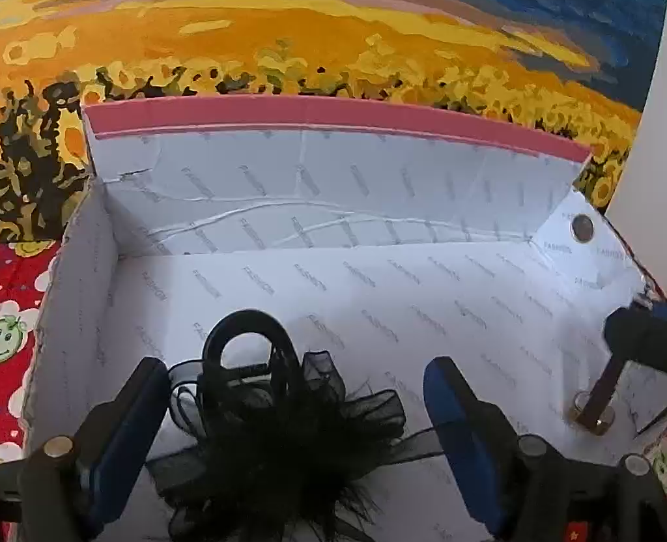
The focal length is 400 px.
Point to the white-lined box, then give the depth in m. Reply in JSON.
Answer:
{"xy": [363, 291], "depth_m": 0.204}

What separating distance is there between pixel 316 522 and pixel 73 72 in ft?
0.72

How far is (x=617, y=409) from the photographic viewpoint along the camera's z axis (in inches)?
6.74

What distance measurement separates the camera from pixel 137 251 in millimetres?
192

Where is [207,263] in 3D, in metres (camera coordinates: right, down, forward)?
(-0.065, -0.004, 0.201)

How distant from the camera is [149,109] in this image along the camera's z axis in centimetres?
13.8

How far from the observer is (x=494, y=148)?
0.632 ft

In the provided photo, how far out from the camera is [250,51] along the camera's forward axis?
0.533 ft

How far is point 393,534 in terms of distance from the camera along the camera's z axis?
12.1 cm

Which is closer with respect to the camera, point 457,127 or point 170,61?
point 170,61

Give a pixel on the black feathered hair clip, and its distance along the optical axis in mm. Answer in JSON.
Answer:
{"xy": [279, 454], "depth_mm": 99}

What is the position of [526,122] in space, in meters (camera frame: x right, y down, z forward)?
(0.123, -0.091, 0.218)

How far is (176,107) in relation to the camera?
14.1 cm

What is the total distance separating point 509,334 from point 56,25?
10.85 inches

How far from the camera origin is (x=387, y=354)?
0.587 feet

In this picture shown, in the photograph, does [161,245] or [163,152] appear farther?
[161,245]

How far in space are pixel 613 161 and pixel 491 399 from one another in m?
0.23

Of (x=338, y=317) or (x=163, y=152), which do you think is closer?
(x=163, y=152)

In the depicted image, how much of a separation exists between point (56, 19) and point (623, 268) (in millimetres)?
330
